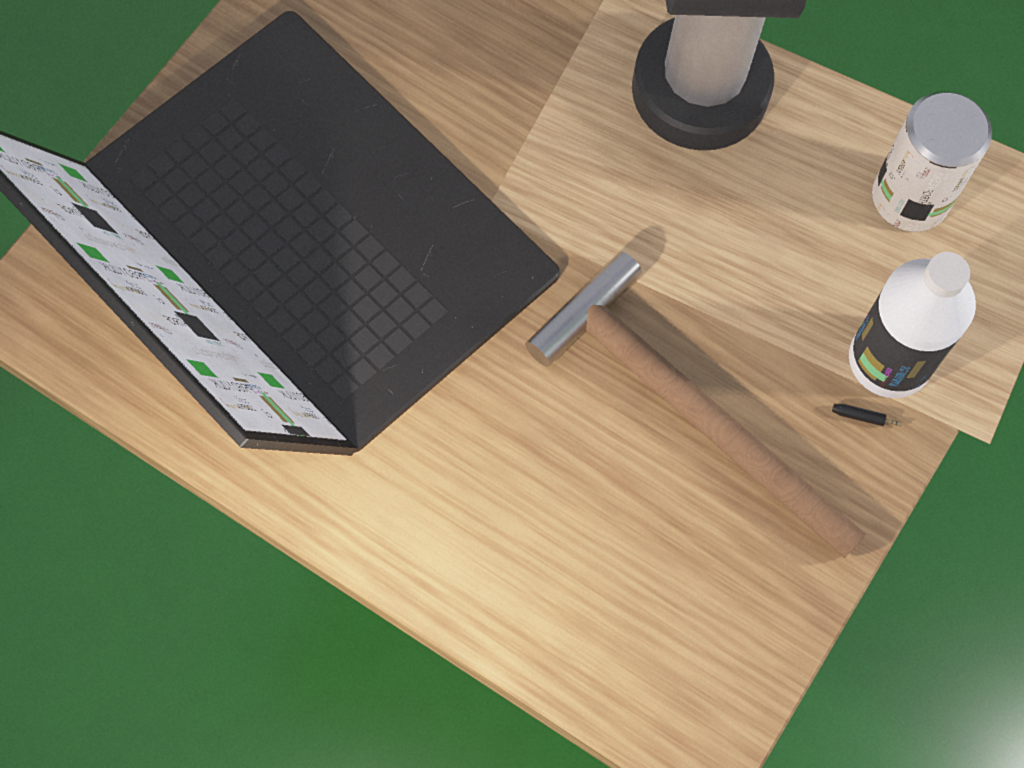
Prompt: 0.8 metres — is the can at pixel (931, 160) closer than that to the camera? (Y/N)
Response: N

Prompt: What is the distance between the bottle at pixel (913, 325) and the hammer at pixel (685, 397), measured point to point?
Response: 0.19 metres

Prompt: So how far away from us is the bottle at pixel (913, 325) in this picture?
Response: 1.23 metres

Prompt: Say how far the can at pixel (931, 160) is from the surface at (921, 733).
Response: 1.05 metres

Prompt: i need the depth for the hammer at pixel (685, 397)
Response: 1.31 metres

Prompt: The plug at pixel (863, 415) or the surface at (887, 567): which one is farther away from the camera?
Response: the surface at (887, 567)

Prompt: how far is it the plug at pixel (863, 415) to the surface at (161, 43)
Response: 1.45 metres

